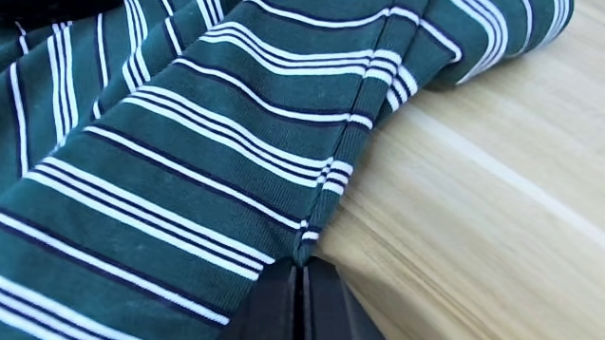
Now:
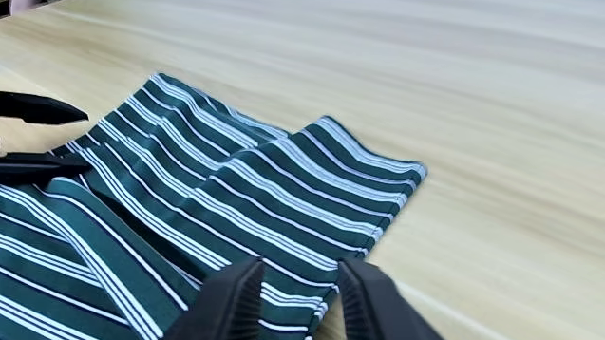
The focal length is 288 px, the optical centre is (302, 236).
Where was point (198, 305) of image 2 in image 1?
on the gripper
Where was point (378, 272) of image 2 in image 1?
on the gripper
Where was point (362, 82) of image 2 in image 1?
out of view
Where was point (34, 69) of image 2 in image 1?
out of view
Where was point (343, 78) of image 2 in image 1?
out of view
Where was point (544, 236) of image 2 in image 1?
out of view
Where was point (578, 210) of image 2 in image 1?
out of view
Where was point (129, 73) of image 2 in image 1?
out of view
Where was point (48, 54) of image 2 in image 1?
out of view
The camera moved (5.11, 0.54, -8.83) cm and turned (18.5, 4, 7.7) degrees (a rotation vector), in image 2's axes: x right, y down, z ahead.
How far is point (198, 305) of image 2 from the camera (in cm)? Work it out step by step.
Match in image 1: it moves with the camera, so can't triangulate
Depth by eye ≈ 7.2 cm
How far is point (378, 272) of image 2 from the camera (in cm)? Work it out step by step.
Match in image 1: it moves with the camera, so can't triangulate
Depth by eye ≈ 8.5 cm
